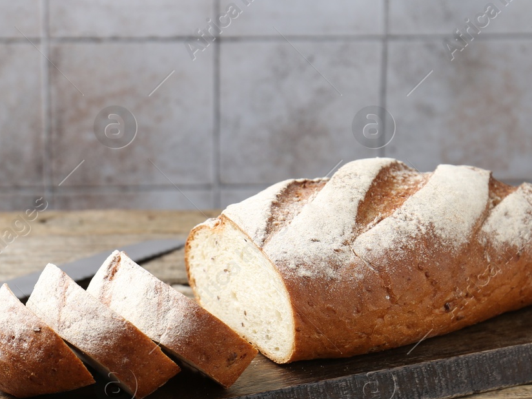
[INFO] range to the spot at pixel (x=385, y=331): 586 millimeters.
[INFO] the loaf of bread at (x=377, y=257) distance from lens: 580 millimeters.
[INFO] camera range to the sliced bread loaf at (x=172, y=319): 539 millimeters.
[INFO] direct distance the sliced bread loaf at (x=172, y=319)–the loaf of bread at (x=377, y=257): 106 millimeters.
